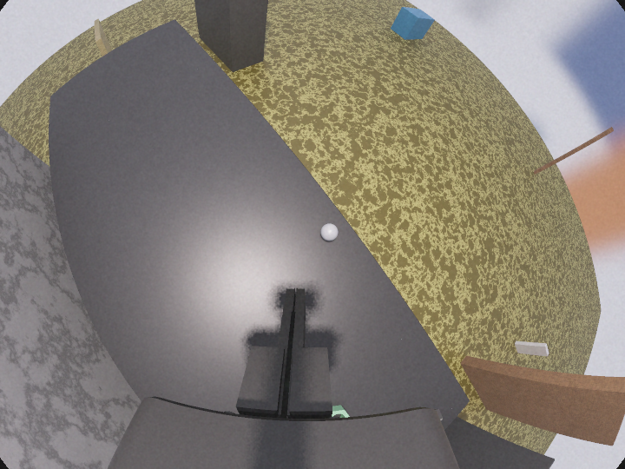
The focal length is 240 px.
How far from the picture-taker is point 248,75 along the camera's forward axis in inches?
56.42

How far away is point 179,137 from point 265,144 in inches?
7.18

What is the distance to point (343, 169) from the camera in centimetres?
138.2

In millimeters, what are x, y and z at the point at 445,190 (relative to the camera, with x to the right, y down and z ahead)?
(961, -316, 1522)

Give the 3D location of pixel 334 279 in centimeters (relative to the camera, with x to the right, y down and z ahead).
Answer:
(3.8, 7.7, 40.3)

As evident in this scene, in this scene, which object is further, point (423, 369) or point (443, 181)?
point (443, 181)

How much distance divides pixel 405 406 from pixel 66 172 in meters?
0.911

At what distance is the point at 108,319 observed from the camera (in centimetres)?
30.3

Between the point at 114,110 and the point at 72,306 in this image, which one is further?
the point at 72,306

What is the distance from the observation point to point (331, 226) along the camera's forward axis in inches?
15.51

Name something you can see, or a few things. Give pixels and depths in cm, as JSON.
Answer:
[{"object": "ball", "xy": [329, 232], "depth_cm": 39.0}]

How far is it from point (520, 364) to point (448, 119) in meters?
2.353

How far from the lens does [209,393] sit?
12.42 inches

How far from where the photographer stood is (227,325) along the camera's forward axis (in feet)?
1.154

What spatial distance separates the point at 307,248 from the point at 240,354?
0.213m

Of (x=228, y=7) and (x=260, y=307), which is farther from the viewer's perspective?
(x=228, y=7)

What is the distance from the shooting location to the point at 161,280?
34.4 cm

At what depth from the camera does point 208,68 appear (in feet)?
1.509
